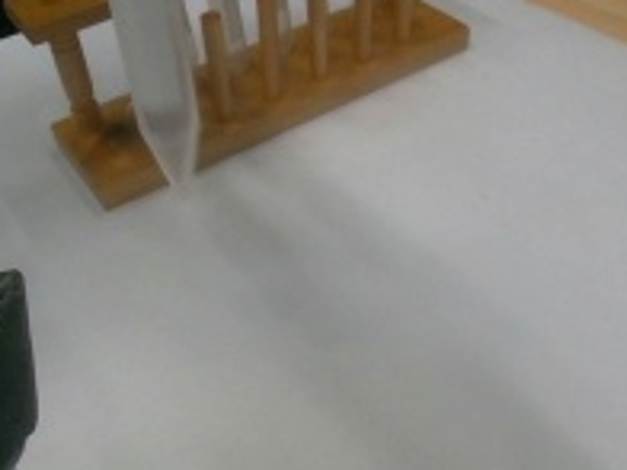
The nearer to the camera, of pixel (593, 59) and pixel (372, 343), is pixel (372, 343).
Looking at pixel (443, 100) and pixel (87, 241), what sits nearer the lens is pixel (87, 241).
Along the camera's viewing axis, the wooden rack at (263, 52) is 35.6 cm out.
The segment joining the wooden rack at (263, 52) and pixel (372, 343) has a length of 16.5 cm.
Along the camera's viewing axis, pixel (68, 78) is 33.9 cm out.
Pixel (366, 14) lies at roughly 37.6 cm from the camera.
